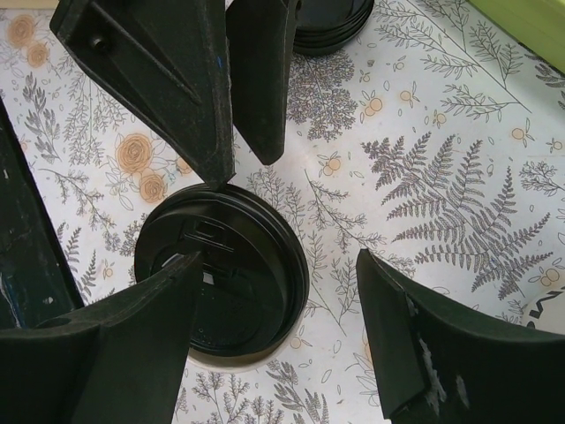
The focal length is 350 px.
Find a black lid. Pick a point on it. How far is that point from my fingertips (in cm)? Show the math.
Where the fingertips would meet: at (279, 260), depth ≈ 14.9 cm
Black lid: at (253, 296), depth ≈ 15.1 cm
Forward = object depth - fingertip depth = 15.1 - 14.9 = 0.2 cm
Right of the fingertips ≈ -1.1 cm
Down from the fingertips ≈ 1.6 cm
Total distance = sqrt(forward^2 + right^2 + down^2) = sqrt(0.2^2 + (-1.1)^2 + 1.6^2) = 2.0 cm
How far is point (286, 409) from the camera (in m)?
0.278
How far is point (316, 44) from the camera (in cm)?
27.4
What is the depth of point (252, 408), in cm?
28.5
